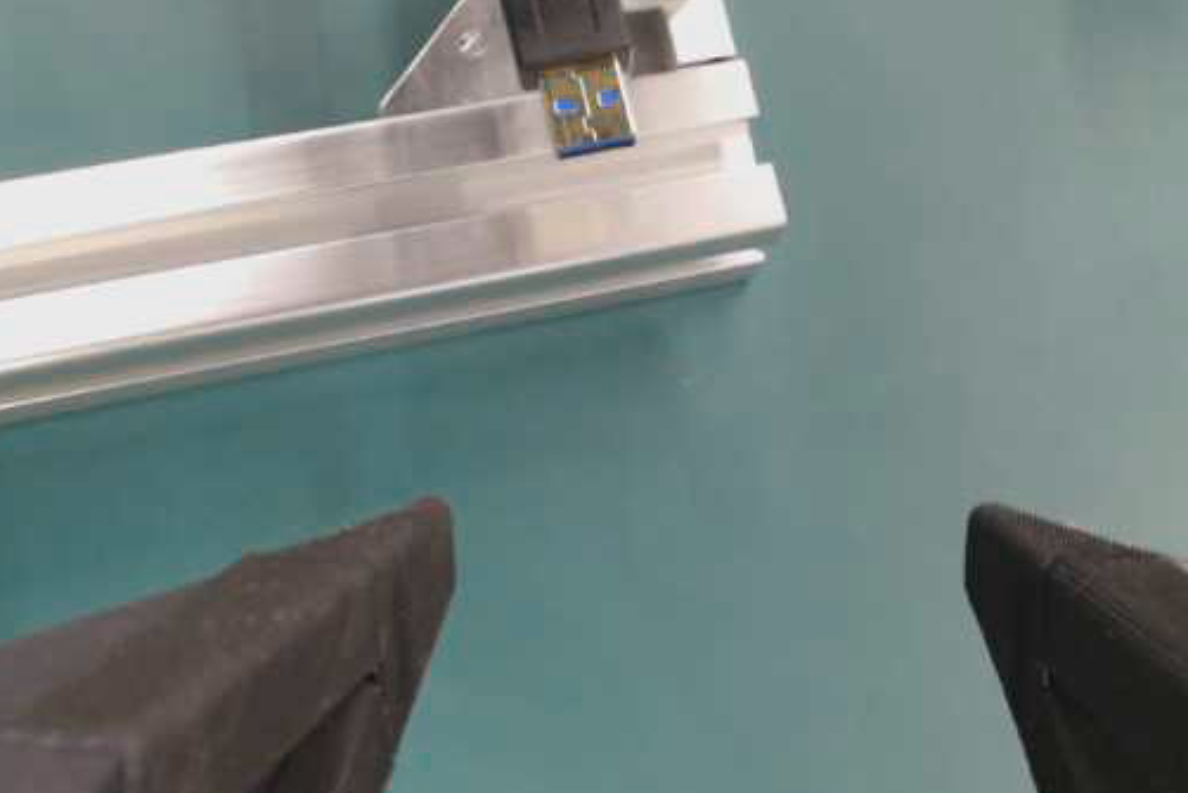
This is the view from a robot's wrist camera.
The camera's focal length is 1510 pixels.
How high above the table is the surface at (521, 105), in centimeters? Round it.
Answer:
It's 3 cm up.
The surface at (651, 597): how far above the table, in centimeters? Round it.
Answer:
It's 0 cm up.
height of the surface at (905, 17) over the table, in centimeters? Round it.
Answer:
Its height is 0 cm.
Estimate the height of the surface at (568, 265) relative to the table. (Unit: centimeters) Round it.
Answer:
Its height is 3 cm.
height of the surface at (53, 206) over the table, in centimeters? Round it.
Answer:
It's 3 cm up.
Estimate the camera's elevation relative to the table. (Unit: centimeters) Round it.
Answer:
It's 26 cm up.
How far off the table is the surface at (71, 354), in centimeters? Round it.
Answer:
Its height is 3 cm.
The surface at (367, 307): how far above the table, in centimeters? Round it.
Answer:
Its height is 3 cm.
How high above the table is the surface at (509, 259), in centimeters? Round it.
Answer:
Its height is 3 cm.
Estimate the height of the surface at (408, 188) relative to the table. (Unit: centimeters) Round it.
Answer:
It's 3 cm up.
